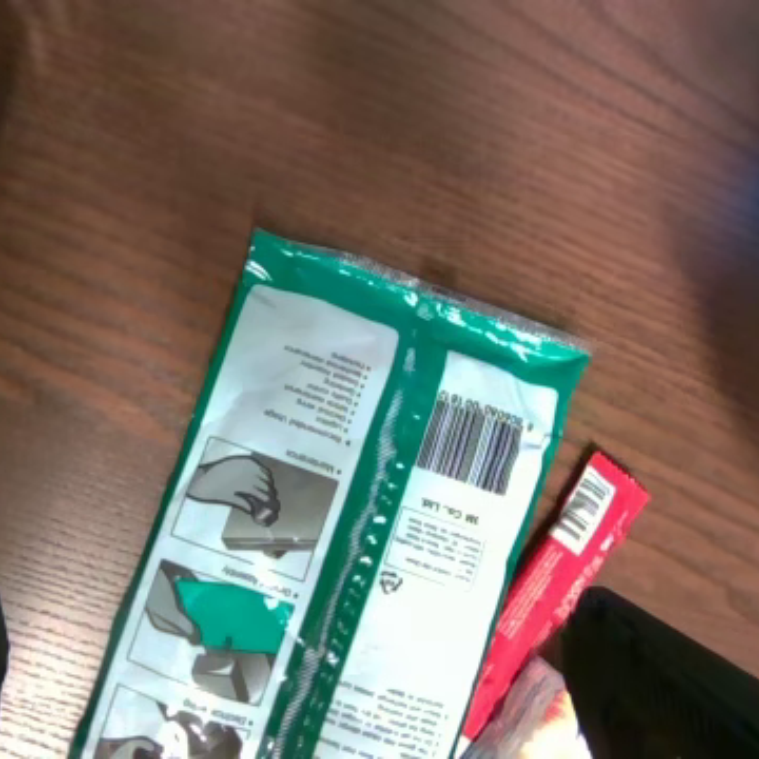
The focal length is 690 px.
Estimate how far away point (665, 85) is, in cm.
29.6
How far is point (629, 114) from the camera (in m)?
0.293
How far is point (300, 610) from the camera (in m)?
0.248
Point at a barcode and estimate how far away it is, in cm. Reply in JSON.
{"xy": [471, 445], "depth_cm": 25.9}
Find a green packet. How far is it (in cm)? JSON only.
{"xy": [302, 629], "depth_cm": 24.8}
